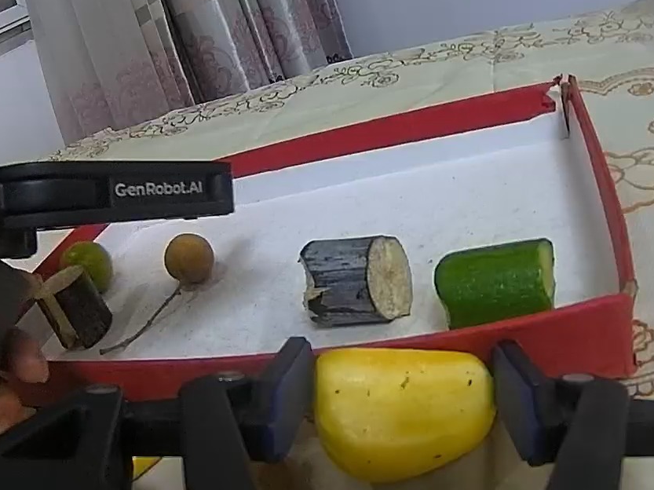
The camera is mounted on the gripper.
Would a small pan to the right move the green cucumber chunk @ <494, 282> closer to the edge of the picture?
no
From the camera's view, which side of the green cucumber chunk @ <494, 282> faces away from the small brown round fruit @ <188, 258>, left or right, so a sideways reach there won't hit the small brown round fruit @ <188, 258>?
right
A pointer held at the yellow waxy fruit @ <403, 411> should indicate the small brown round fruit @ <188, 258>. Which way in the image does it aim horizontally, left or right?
left
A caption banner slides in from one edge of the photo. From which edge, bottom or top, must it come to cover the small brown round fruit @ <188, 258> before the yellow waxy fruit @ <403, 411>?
top
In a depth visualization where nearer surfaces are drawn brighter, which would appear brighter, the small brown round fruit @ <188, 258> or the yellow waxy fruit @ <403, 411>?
the yellow waxy fruit
